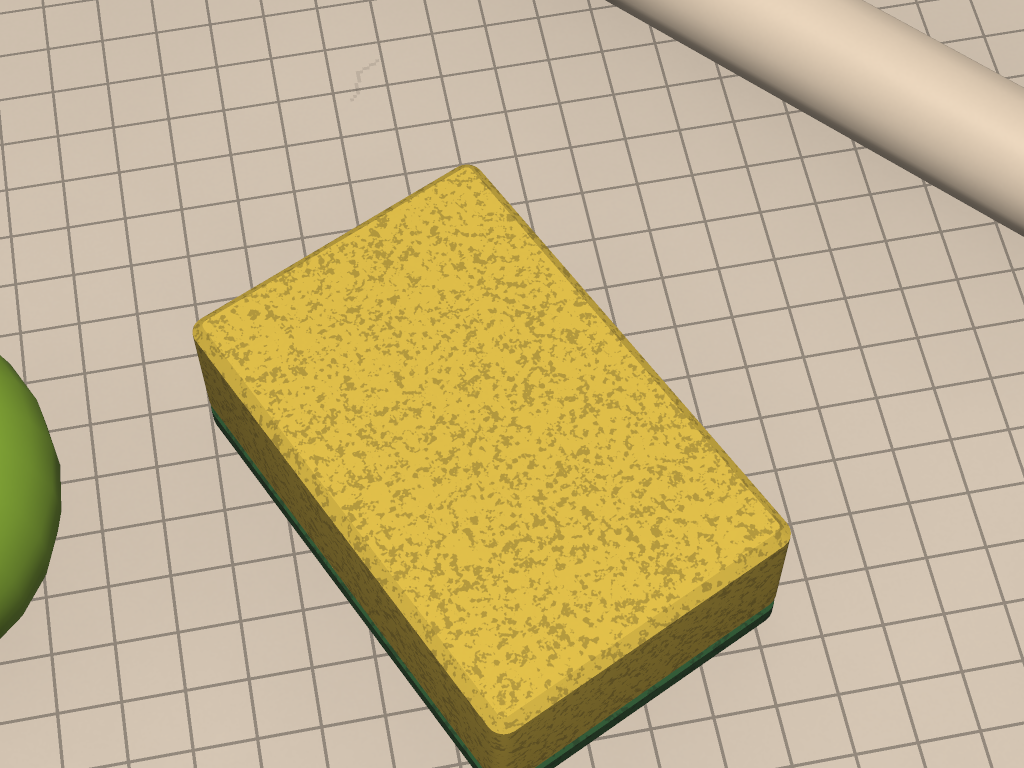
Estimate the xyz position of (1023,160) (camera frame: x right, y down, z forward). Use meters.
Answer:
(0.095, -0.042, 0.413)

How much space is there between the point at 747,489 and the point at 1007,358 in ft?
0.26

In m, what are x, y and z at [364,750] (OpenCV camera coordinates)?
(-0.025, 0.063, 0.381)

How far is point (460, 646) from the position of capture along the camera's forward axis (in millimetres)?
354

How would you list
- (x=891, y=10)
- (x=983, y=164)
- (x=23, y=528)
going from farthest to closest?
(x=891, y=10), (x=983, y=164), (x=23, y=528)

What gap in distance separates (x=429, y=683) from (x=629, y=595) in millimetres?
39

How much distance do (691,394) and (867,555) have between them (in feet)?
0.15

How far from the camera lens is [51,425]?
41.2 centimetres

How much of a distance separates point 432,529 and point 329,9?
0.14 metres

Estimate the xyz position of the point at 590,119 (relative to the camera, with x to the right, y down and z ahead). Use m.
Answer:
(0.016, -0.053, 0.446)

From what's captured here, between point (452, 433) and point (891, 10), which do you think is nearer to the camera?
point (452, 433)

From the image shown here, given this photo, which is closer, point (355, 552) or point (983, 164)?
point (355, 552)

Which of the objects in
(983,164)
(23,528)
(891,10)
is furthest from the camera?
(891,10)

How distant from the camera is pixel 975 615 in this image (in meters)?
0.39

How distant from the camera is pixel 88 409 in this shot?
0.41 metres

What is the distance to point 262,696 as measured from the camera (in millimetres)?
386

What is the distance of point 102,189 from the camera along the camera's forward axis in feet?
1.44

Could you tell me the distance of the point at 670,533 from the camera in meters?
0.36

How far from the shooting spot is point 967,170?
418 mm

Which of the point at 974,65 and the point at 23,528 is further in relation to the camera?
the point at 974,65

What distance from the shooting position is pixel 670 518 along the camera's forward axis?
36.5 cm

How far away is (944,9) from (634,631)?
0.17 meters

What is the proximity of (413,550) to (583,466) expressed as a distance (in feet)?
0.10
